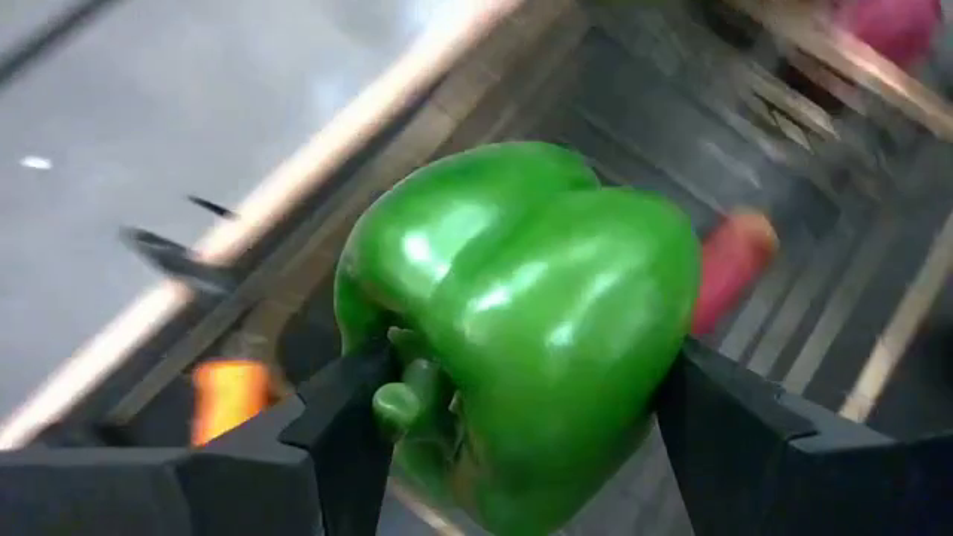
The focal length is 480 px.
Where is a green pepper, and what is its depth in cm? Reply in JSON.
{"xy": [521, 268], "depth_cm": 8.0}
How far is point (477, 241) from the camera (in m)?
0.085
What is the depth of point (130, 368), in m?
0.295
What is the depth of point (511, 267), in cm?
8.0
